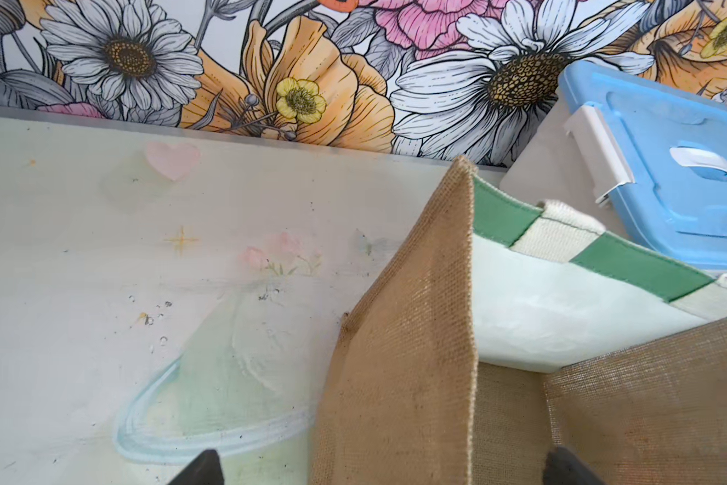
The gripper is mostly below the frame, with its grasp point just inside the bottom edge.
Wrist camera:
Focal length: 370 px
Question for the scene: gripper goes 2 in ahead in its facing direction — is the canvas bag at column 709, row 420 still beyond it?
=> yes
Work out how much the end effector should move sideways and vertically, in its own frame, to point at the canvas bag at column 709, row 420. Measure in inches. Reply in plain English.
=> Aligning the claw with the canvas bag at column 709, row 420 in the gripper's own frame takes 9.2 in right and 5.1 in down.
